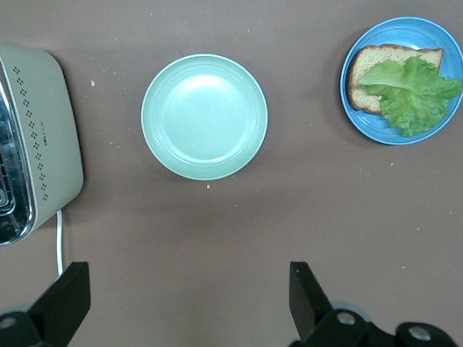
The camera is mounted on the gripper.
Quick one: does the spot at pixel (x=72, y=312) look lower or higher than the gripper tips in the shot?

Lower

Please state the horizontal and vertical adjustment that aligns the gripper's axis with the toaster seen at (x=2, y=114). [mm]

223 mm to the left / 72 mm up

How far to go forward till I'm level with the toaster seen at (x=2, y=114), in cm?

Roughly 21.6 cm

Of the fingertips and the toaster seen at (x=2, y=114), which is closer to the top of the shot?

The toaster seen at (x=2, y=114)

